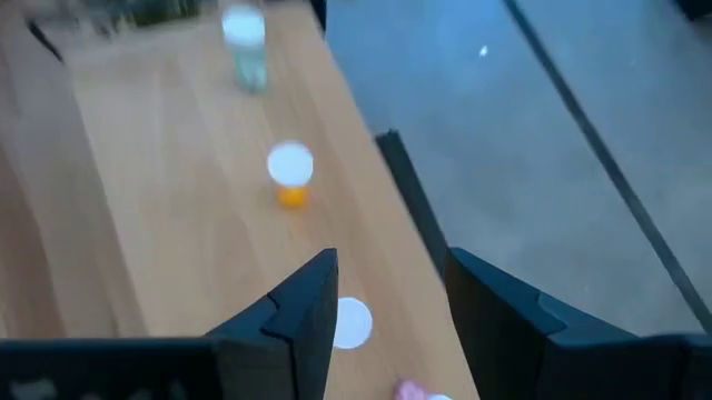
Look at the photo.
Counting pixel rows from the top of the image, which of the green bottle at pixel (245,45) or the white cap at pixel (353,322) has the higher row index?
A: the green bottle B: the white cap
B
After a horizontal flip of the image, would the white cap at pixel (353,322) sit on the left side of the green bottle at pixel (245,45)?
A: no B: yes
B
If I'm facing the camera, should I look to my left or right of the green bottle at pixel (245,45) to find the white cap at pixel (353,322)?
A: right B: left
B
